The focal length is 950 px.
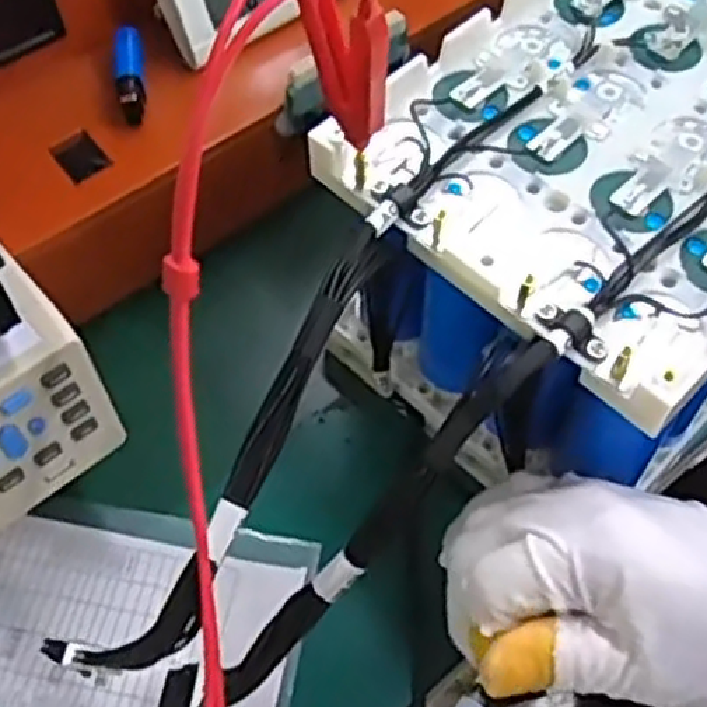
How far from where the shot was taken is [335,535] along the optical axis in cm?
45.3

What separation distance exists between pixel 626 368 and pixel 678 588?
73 mm

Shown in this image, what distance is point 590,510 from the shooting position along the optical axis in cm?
33.2

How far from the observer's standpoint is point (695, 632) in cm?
31.5

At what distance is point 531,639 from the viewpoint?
1.058 feet

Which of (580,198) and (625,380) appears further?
(580,198)

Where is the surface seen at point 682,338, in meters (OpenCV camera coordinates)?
(0.118, -0.006, 0.340)

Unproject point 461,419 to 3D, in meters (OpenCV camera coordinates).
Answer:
(0.038, 0.023, 0.338)

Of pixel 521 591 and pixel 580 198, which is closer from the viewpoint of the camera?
pixel 521 591

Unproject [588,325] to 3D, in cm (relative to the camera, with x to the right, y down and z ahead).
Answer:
(8.4, -1.0, 33.5)

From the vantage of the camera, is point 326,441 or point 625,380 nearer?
point 625,380

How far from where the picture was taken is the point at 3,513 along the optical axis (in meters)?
0.402

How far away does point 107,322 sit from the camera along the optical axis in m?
0.493

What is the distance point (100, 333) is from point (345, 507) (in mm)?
156

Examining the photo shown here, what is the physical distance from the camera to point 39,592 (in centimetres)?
44.8

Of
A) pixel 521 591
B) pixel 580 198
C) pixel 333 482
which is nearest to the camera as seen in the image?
pixel 521 591

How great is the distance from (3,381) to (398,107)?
0.192m

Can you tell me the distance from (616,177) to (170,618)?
24.3 cm

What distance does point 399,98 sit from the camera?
395 millimetres

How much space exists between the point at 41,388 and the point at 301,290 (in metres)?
0.196

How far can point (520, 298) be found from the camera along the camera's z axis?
13.71 inches

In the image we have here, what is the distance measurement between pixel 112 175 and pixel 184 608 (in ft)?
0.734

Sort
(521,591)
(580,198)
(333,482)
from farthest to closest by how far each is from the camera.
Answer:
1. (333,482)
2. (580,198)
3. (521,591)
